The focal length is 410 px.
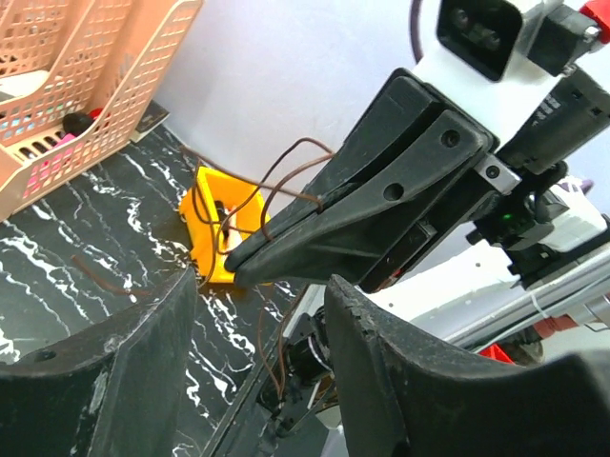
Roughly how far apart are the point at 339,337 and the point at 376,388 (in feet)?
0.120

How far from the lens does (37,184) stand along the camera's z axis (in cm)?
47.1

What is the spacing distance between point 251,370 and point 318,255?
0.404m

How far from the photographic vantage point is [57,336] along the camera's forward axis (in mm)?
409

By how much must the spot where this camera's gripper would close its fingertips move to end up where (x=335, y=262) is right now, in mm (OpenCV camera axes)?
(33, -2, 68)

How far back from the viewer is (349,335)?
0.105 meters

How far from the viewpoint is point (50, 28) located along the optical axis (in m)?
0.557

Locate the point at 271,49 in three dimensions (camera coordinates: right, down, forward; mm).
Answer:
(-60, -313, 717)

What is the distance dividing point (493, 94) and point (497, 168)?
3.3cm

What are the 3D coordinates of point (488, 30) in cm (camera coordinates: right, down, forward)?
(7.6, -8.3, 18.0)

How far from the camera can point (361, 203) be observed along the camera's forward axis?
188mm

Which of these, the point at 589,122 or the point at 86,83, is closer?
the point at 589,122

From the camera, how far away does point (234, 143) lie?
2.653ft

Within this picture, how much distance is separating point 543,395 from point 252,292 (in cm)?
63.0

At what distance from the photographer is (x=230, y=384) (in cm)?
51.9

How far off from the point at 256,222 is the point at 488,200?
499mm

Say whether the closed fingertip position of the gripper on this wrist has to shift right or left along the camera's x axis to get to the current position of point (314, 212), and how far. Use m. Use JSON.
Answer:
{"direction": "right", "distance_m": 0.021}

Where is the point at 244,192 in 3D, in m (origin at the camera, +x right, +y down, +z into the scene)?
(-0.106, -0.061, 0.707)

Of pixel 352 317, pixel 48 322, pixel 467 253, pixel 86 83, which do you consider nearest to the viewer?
pixel 352 317

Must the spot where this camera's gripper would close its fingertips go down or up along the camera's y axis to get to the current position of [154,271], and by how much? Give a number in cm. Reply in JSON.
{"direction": "down", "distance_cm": 4.1}

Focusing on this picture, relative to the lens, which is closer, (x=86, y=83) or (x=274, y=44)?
(x=86, y=83)

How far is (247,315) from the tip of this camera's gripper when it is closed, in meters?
0.487

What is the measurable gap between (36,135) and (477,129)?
0.589m

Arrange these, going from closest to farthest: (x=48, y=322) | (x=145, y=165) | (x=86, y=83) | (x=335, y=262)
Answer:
(x=335, y=262), (x=48, y=322), (x=86, y=83), (x=145, y=165)

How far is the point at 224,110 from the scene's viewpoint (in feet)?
2.584

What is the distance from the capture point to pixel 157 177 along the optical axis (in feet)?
2.214

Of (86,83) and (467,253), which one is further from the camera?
(86,83)
